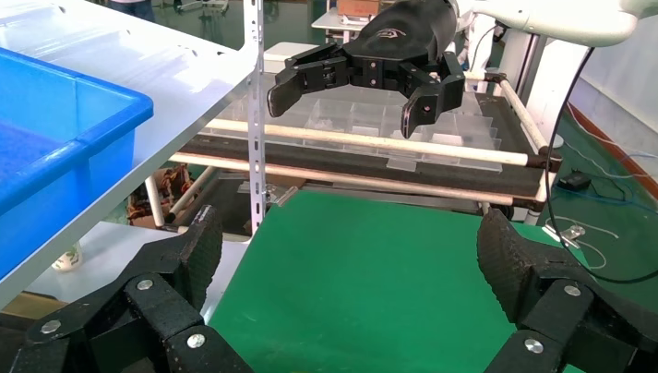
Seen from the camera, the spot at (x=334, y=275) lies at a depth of 0.64 m.
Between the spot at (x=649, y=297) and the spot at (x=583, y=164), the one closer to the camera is the spot at (x=649, y=297).
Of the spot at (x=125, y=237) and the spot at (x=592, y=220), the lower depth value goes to the spot at (x=125, y=237).
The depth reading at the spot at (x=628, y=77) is 2.94 m.
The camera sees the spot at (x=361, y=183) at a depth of 1.00 m.
